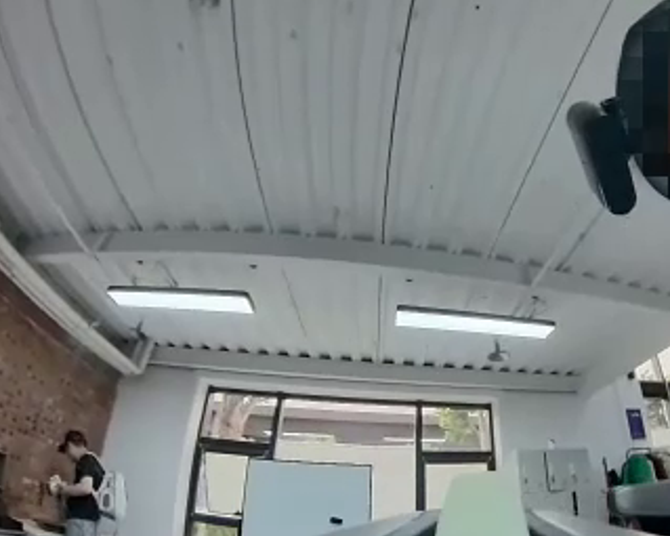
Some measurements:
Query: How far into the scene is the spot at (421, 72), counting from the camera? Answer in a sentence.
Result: The spot at (421, 72) has a depth from the camera of 1.361 metres.
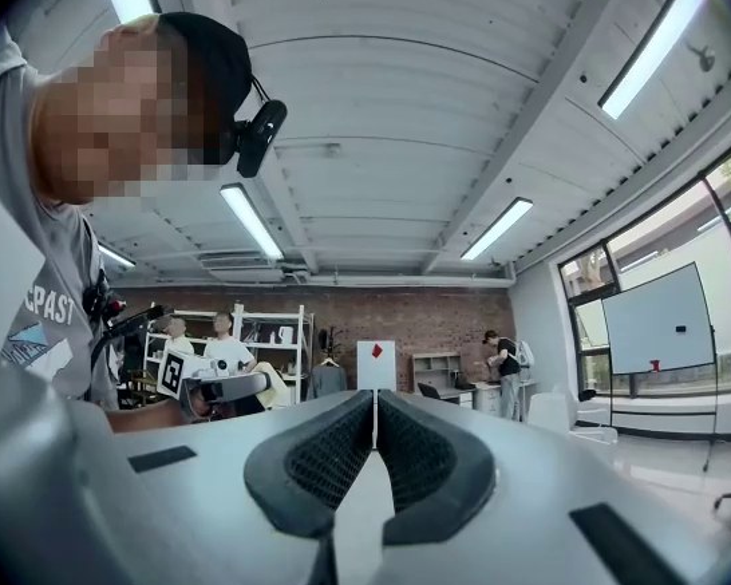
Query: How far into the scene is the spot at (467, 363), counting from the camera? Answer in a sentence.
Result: The spot at (467, 363) has a depth from the camera of 3.276 metres.
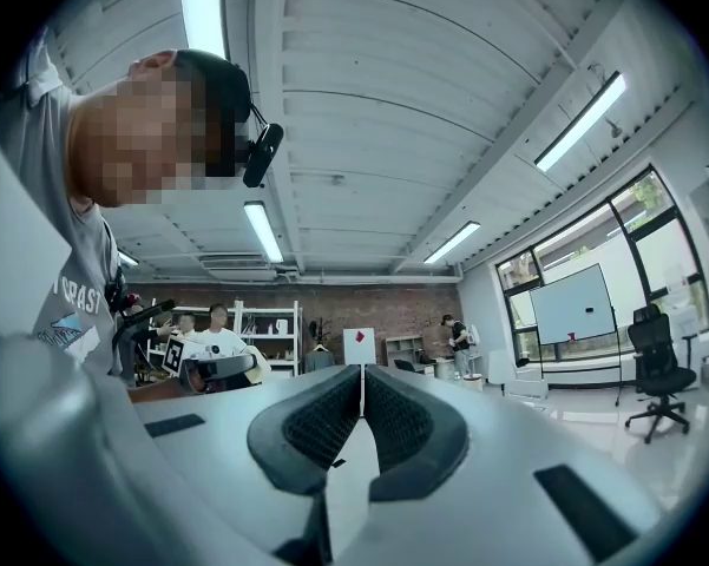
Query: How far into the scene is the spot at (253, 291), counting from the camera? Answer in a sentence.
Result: The spot at (253, 291) has a depth from the camera of 3.519 metres.
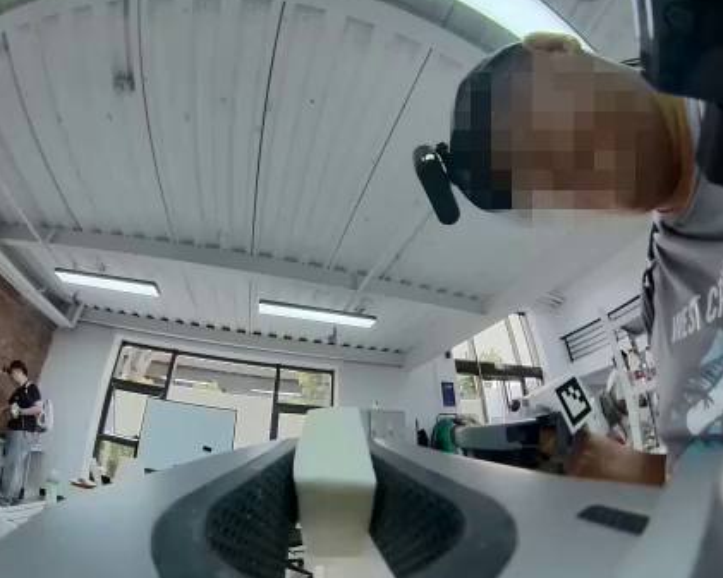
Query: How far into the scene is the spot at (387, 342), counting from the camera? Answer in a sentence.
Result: The spot at (387, 342) has a depth from the camera of 4.151 metres.
